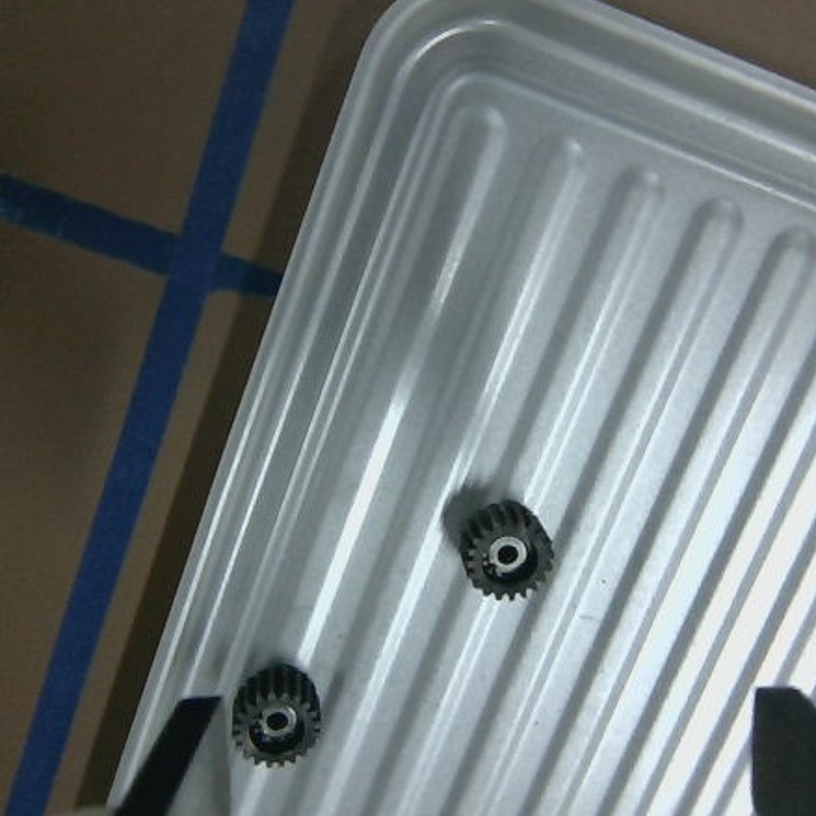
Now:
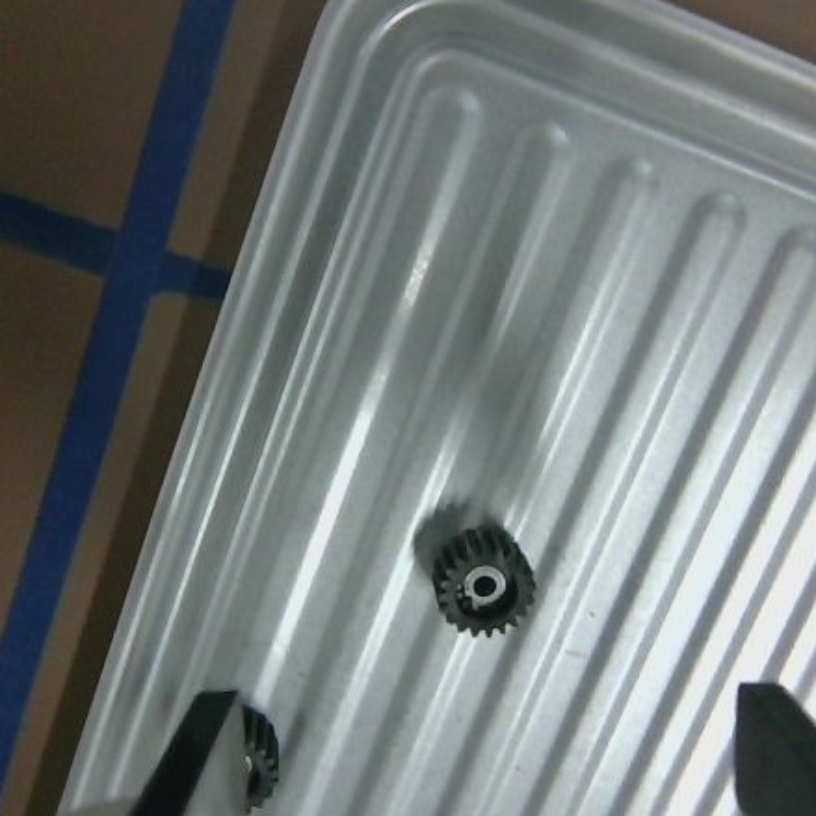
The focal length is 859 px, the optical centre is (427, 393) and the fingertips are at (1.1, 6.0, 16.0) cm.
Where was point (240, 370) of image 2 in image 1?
[288, 361]
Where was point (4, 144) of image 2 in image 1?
[78, 156]
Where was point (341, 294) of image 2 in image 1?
[378, 291]
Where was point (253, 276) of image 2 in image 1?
[301, 277]
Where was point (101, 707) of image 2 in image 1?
[161, 665]
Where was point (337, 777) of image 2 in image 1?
[372, 731]
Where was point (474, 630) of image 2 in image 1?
[498, 594]
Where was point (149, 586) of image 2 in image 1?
[206, 555]
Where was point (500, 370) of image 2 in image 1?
[521, 359]
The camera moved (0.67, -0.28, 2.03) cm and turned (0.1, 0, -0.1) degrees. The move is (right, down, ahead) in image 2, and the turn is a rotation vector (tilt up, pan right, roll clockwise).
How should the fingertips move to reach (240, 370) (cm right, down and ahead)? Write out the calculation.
Match in image 1: (288, 361)
Lens distortion: small
Without the rotation = (288, 361) rotated by (-0.1, 0, 0.1) degrees = (288, 362)
Shift in x = 288 - 240 = 48 px
Pixels from centre = 288 - 427 = -139 px
Depth = (focal length × move right - pixels from centre × move ahead) / shift = (859 × 0.67 - (-139) × 2.03) / 48 = (575.53 - (-282.17)) / 48 = 857.7 / 48 = 17.9 cm
Right of the camera = (x - centre x) × depth / focal length = (240 - 427) × 17.9 / 859 = -3.9 cm
Down from the camera = (y - centre y) × depth / focal length = (370 - 393) × 17.9 / 859 = -0.5 cm
Offset = (right, down, depth) - fingertips = (-3.9, -0.5, 17.9) - (1.1, 6.0, 16.0) = (-5.0, -6.5, 1.9) cm
Between the fingers? no
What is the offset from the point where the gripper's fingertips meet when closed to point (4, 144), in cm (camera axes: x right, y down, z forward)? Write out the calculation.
Match in image 1: (78, 156)
Lens distortion: small
Without the rotation = (78, 156) rotated by (-0.1, 0, 0.1) degrees = (79, 157)
Shift in x = 79 - 4 = 75 px
Pixels from centre = 79 - 427 = -348 px
Depth = (focal length × move right - pixels from centre × move ahead) / shift = (859 × 0.67 - (-348) × 2.03) / 75 = (575.53 - (-706.44)) / 75 = 1281.97 / 75 = 17.1 cm
Right of the camera = (x - centre x) × depth / focal length = (4 - 427) × 17.1 / 859 = -8.4 cm
Down from the camera = (y - centre y) × depth / focal length = (144 - 393) × 17.1 / 859 = -5.0 cm
Offset = (right, down, depth) - fingertips = (-8.4, -5.0, 17.1) - (1.1, 6.0, 16.0) = (-9.5, -11.0, 1.1) cm
Between the fingers? no
